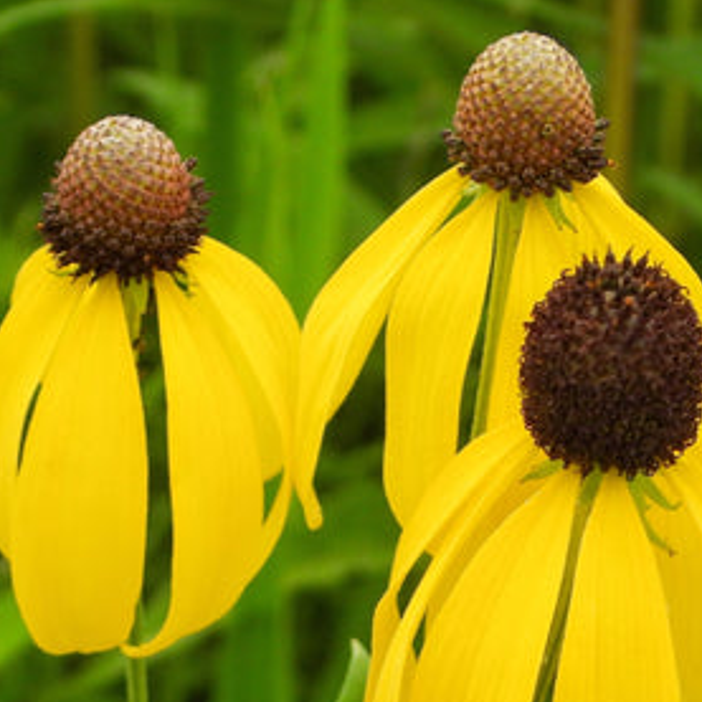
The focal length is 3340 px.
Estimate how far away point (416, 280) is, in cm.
28.8
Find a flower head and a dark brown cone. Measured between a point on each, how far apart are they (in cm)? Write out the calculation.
Flower head: at (599, 627), depth ≈ 25.5 cm
Dark brown cone: at (614, 368), depth ≈ 25.3 cm
Offset across the image ≈ 2.0 cm
Depth offset = 25.5 - 25.3 = 0.2 cm
Total distance = √(offset across the image² + depth offset²) = √(2.0² + 0.2²) = 2.0 cm
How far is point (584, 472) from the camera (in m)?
0.264
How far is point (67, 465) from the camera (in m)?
0.276
